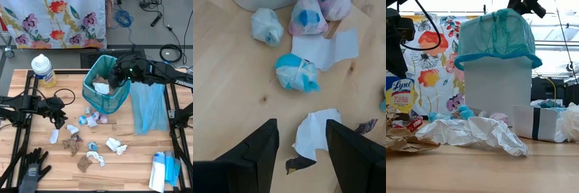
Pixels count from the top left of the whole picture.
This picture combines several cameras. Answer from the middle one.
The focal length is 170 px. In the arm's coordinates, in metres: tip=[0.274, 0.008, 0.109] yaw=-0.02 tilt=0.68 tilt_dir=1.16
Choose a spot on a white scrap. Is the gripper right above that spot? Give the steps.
White scrap: pixel (315, 133)
Spot straight below the gripper: (268, 138)
Offset right in the picture: about 0.059 m
Offset up in the picture: about 0.006 m
Picture right, in the arm's axes = (cos(yaw), sin(yaw)) = (cos(-0.02), sin(-0.02)) = (1.000, -0.020)
Picture up, in the arm's axes = (-sin(yaw), cos(yaw)) = (0.020, 1.000)
Move = offset right * picture right + offset up * picture up = 0.059 * (1.000, -0.020) + 0.006 * (0.020, 1.000) = (0.059, 0.005) m
Target = tip + move = (0.274, 0.008) + (0.059, 0.005) = (0.333, 0.013) m
Distance to move = sqrt(0.059^2 + 0.005^2) = 0.059 m
Lined up (within 0.02 m)? 0.059 >= 0.02, so no
